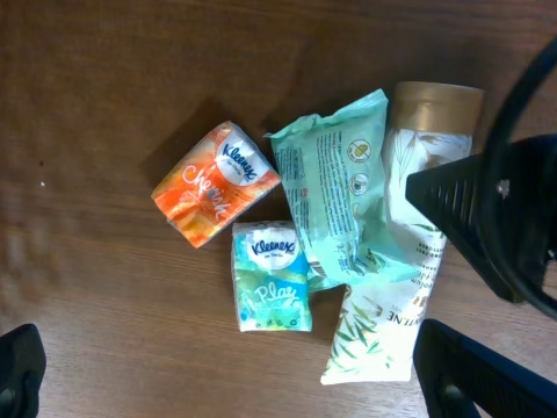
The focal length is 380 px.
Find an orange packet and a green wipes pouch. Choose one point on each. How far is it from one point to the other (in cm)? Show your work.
Orange packet: at (224, 175), depth ≈ 24.9 cm
Green wipes pouch: at (270, 265), depth ≈ 25.3 cm
Difference across the image ≈ 6.7 cm
Depth difference = 25.3 - 24.9 = 0.4 cm
Distance = sqrt(difference across the image^2 + depth difference^2) = sqrt(6.7^2 + 0.4^2) = 6.7 cm
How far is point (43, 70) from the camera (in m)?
0.271
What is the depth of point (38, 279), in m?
0.301
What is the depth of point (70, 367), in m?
0.315
